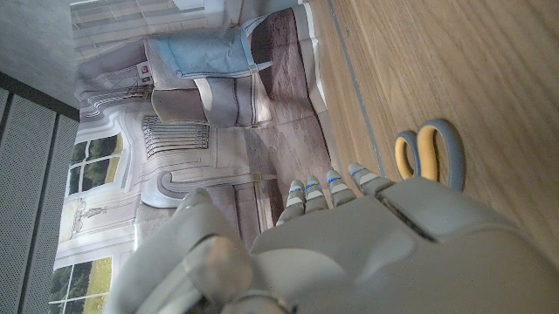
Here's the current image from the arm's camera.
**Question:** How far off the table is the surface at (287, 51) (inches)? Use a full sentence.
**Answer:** Relative to the table, the height of the surface at (287, 51) is 3.8 in.

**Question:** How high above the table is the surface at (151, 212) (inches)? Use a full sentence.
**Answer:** Relative to the table, the height of the surface at (151, 212) is 19.9 in.

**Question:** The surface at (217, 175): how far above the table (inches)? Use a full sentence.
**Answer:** Measured up from the table, the surface at (217, 175) is at 13.3 in.

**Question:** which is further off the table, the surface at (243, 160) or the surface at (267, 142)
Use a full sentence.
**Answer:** The one that's higher is the surface at (243, 160).

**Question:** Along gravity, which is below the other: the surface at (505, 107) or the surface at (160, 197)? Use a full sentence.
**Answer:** Of the surface at (505, 107) and the surface at (160, 197), the surface at (505, 107) is lower.

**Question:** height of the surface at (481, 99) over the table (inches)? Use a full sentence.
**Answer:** Measured up from the table, the surface at (481, 99) is at 0.0 in.

